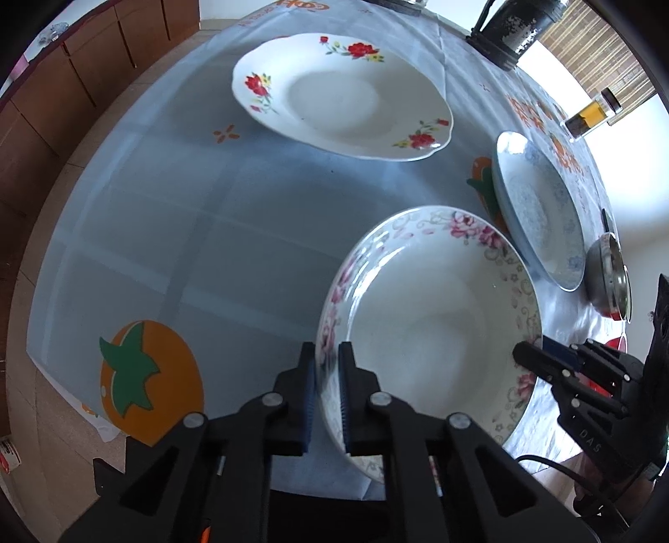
Prompt: I'm trying to figure out if the blue-patterned plate seen at (x=539, y=208) or the blue tablecloth seen at (x=175, y=217) is closer to the camera. Which?
Response: The blue tablecloth.

Prompt: Tell me the distance between the camera and the red-flowered plate seen at (x=338, y=96).
Response: 17.3 cm.

Prompt: which is deeper point (x=500, y=122) or point (x=463, y=220)
Response: Point (x=500, y=122).

Prompt: Report the depth value at point (x=337, y=232).
Response: 15.5 cm.

Prompt: Looking from the camera, how much further away is point (x=462, y=383) than point (x=183, y=351)?
Response: 2.7 cm.

